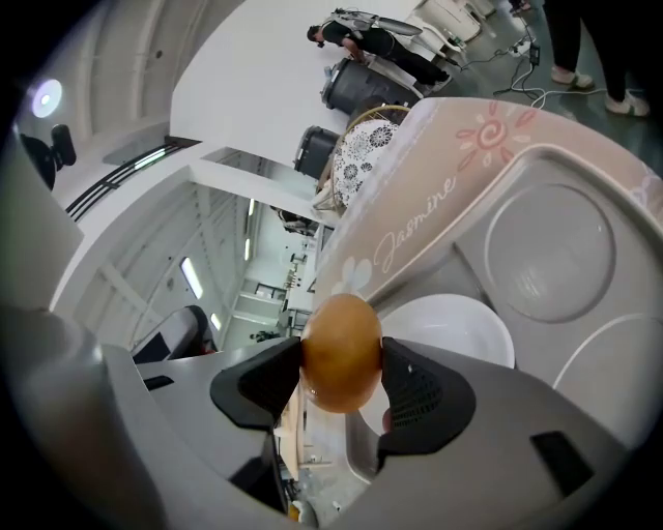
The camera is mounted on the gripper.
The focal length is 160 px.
Determine whether the plate at (452, 329) is located at a distance greater than 20 cm from the camera.
[A] No
[B] Yes

[A] No

Need depth of the food at (341, 352) from the camera.
[A] 3 cm
[B] 5 cm
[C] 8 cm

[C] 8 cm

Hey, which is nearer the camera, the spot at (480, 264) or the spot at (408, 270)?
[A] the spot at (408, 270)
[B] the spot at (480, 264)

[B] the spot at (480, 264)

Using depth, how far is the plate at (452, 329) from the spot at (247, 318)?
[A] 1185 cm
[B] 543 cm

[B] 543 cm

Relative to the camera, is the spot at (439, 165) nearer than the spot at (311, 152)?
[A] Yes
[B] No

[A] Yes

